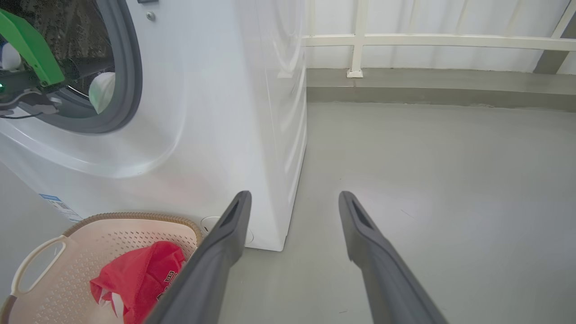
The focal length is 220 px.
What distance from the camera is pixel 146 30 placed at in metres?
0.23

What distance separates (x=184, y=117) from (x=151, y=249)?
26.7 centimetres

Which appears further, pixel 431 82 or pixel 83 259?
pixel 431 82

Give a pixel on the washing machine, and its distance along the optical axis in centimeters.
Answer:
[225, 112], 25.7 centimeters

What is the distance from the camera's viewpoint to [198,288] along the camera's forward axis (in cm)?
6.0

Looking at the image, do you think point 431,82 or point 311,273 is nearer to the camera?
point 311,273

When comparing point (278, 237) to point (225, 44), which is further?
point (278, 237)

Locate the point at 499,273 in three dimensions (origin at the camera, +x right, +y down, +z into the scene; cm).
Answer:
(43.5, 19.1, 42.7)

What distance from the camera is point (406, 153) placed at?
28.57 inches

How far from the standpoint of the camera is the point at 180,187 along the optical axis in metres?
0.37

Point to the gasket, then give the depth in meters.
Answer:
(131, 77), 0.264 meters

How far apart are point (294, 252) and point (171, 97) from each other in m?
0.39

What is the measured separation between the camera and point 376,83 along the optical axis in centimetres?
98.5

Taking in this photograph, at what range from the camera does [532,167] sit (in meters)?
0.63

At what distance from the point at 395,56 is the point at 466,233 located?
0.94 m

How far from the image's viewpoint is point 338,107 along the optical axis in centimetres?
99.3

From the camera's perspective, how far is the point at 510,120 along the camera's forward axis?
817 millimetres

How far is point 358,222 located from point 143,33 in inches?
11.26

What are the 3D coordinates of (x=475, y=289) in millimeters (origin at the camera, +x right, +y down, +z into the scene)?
(369, 213, 411)
